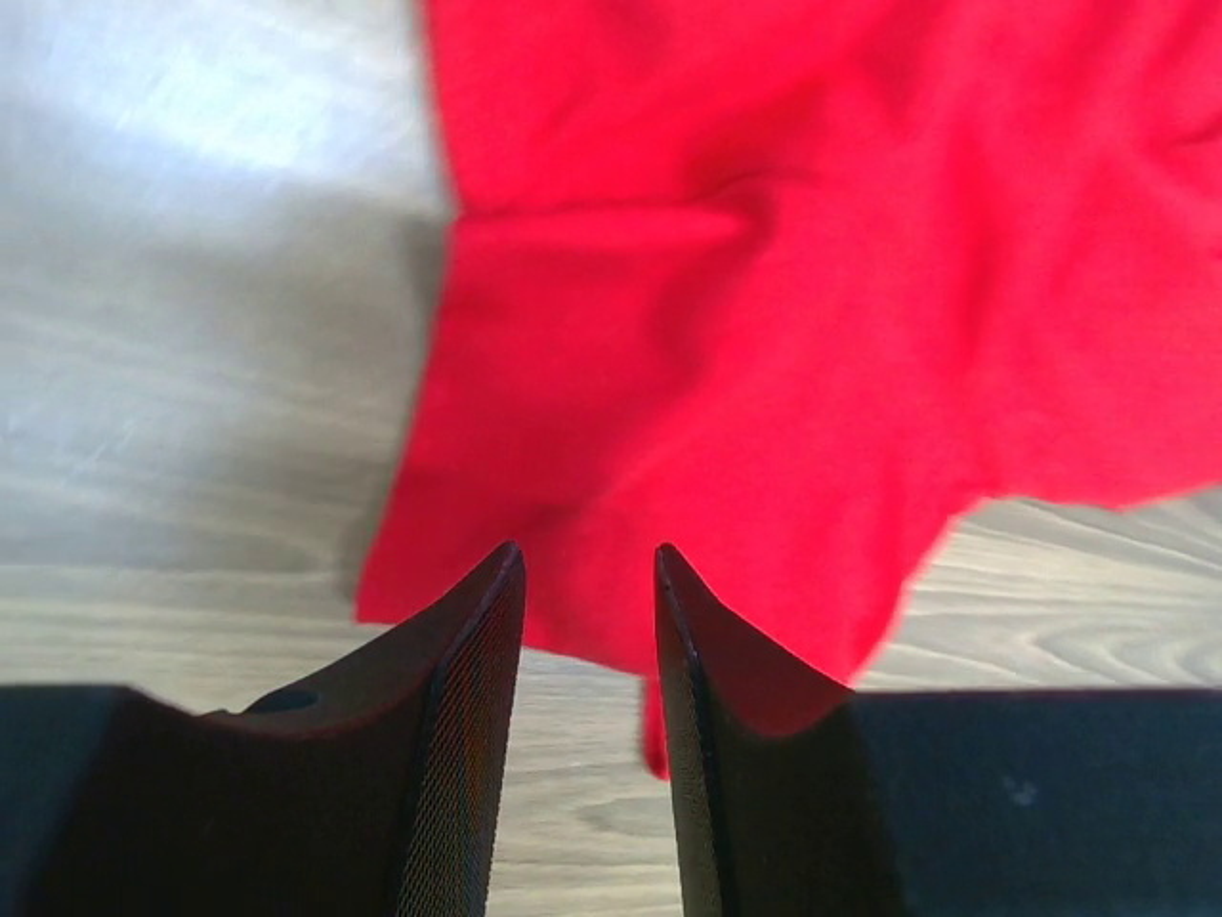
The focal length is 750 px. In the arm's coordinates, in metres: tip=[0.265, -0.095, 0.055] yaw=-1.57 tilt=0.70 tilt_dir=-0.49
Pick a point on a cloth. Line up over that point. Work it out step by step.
Cloth: pixel (816, 276)
Where the gripper would land: (534, 507)
Offset right in the picture ≈ 0.076 m
Offset up in the picture ≈ 0.054 m
Picture right, in the arm's axes = (cos(yaw), sin(yaw)) = (cos(-1.57), sin(-1.57)) = (0.001, -1.000)
Picture up, in the arm's axes = (-sin(yaw), cos(yaw)) = (1.000, 0.001)
Move = offset right × picture right + offset up × picture up = 0.076 × (0.001, -1.000) + 0.054 × (1.000, 0.001) = (0.054, -0.076) m
Goal = tip + move = (0.265, -0.095) + (0.054, -0.076) = (0.319, -0.171) m
Length of the move = √(0.054² + (-0.076)²) = 0.093 m
Lined up to begin with (within 0.02 m)? 0.093 ≥ 0.02, so no
